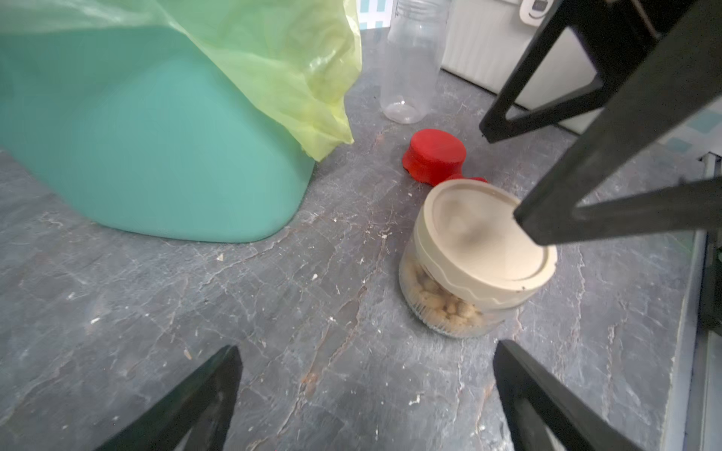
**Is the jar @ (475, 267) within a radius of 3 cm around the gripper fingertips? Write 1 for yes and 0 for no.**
0

